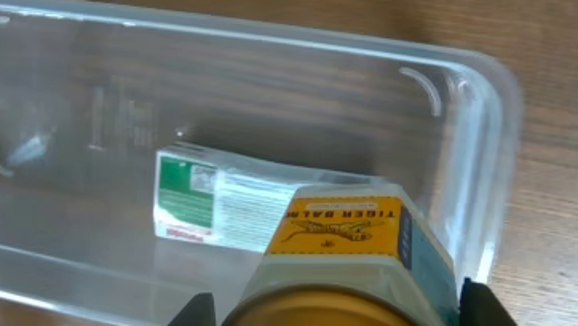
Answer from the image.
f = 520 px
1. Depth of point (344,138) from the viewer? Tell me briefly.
Depth: 288 mm.
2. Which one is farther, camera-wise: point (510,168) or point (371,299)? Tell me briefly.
Farther: point (510,168)
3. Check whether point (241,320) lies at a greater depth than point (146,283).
no
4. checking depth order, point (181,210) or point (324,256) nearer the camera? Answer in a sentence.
Point (324,256) sits closer.
